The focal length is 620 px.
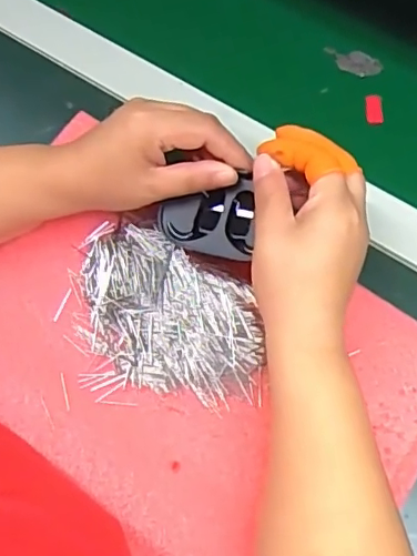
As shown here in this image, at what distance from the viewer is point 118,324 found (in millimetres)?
430

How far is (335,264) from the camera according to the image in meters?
0.341

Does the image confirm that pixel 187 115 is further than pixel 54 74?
No

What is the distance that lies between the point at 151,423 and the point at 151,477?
1.30 inches

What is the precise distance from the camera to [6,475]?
1.010ft

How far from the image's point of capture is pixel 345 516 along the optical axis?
328 mm

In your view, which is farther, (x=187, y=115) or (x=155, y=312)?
(x=155, y=312)

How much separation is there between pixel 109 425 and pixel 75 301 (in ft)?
0.287

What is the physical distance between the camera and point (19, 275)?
0.445 m

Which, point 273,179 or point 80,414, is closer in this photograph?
point 273,179

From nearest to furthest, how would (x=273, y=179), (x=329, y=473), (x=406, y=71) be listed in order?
(x=329, y=473)
(x=273, y=179)
(x=406, y=71)

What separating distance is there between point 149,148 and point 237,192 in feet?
0.220

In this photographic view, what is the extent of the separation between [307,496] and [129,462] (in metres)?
0.125

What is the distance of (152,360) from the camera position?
0.423m

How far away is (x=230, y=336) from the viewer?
42.8 centimetres

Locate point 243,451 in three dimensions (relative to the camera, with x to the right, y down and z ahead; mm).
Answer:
(22, 110, 407)

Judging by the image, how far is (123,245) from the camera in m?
0.444

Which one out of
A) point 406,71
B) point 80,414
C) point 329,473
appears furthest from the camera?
point 406,71

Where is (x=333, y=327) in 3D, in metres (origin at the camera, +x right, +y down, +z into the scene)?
(0.069, 0.027, 0.346)

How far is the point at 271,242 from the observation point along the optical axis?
35.5 cm

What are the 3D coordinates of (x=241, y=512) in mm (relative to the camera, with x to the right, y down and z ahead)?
(20, 145, 397)

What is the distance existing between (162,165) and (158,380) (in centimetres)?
14.3

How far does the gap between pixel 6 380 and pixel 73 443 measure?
2.53 inches
